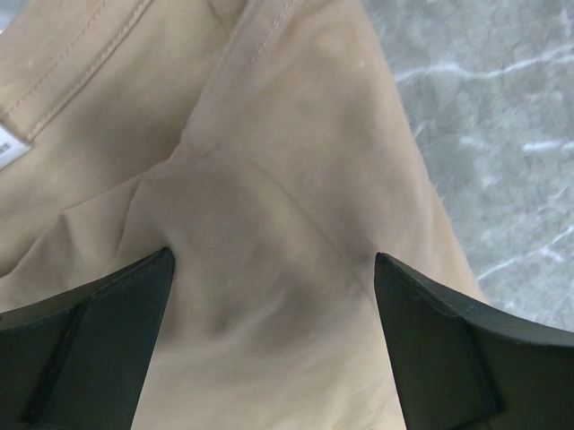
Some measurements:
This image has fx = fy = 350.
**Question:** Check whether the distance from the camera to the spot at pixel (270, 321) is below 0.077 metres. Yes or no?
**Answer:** No

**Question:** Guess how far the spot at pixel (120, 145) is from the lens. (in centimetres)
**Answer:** 13.0 centimetres

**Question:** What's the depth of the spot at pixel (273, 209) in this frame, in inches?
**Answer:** 6.1 inches

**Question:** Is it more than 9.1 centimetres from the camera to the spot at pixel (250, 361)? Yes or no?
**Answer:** Yes

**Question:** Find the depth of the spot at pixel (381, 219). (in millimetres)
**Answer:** 169 millimetres

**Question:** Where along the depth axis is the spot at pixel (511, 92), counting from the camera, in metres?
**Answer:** 0.169 metres

